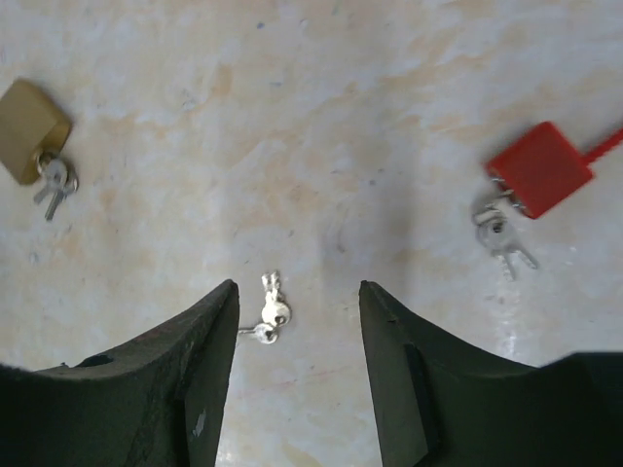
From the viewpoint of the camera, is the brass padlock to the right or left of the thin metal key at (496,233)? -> Left.
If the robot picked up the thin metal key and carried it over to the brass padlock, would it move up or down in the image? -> Up.
